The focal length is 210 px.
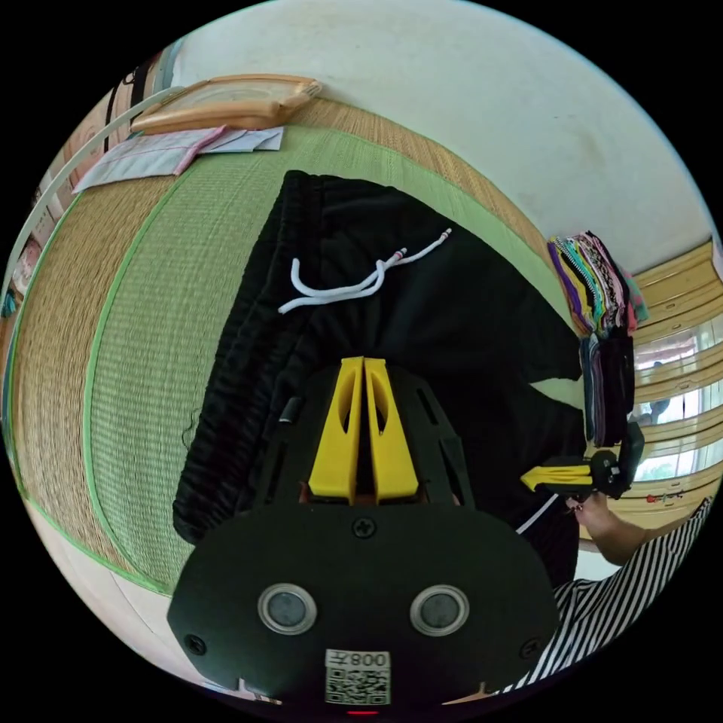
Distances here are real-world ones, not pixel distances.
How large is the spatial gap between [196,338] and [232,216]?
0.154 m

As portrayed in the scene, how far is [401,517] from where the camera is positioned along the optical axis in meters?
0.049

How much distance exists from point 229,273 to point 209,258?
0.106 feet

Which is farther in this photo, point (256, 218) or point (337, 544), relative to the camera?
point (256, 218)

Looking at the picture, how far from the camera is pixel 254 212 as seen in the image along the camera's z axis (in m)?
0.195

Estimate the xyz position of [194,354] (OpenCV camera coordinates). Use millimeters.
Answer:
(-151, -12, 153)

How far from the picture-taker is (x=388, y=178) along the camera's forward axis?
0.975 ft

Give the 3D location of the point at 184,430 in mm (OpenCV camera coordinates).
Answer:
(-154, 53, 138)

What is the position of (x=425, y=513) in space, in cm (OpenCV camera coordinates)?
(1.7, 4.0, 4.9)

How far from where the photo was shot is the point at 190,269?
0.159m

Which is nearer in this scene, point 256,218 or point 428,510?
point 428,510

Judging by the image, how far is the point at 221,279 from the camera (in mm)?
172

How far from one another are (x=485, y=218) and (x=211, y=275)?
2.066 feet

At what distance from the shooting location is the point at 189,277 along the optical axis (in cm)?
15.8

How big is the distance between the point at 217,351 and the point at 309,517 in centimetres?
17.0

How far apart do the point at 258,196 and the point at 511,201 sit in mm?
1027

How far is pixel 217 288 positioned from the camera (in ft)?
0.556

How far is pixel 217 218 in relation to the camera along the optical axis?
0.575ft

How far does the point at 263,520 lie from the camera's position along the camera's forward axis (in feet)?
0.152

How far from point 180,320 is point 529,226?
120.8 centimetres

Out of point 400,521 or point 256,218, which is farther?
point 256,218
